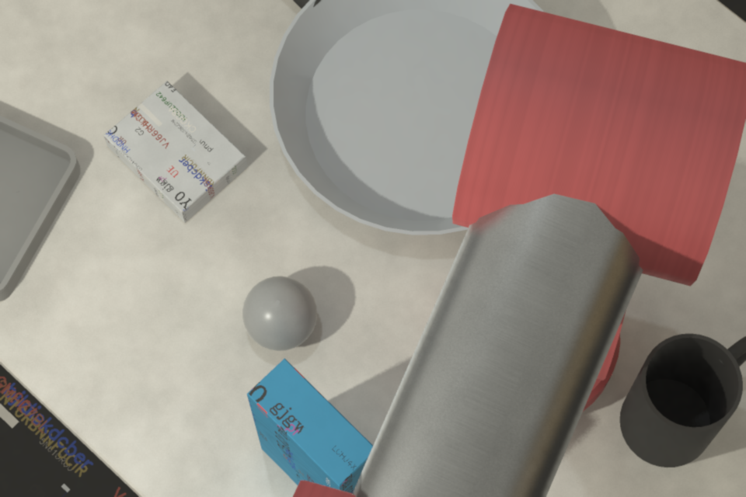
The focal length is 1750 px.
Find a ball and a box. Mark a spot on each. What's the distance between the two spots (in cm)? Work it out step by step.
Ball: pixel (280, 313), depth: about 130.0 cm
Box: pixel (306, 431), depth: about 115.9 cm
Difference across the image: about 7.7 cm
Depth difference = 130.0 - 115.9 = 14.1 cm
Straight-line distance = sqrt(difference across the image^2 + depth difference^2) = sqrt(7.7^2 + 14.1^2) = 16.1 cm
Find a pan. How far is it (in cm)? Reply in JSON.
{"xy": [384, 103], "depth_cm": 141.4}
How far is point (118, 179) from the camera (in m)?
1.396
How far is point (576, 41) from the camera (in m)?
0.720
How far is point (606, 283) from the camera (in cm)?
71.5
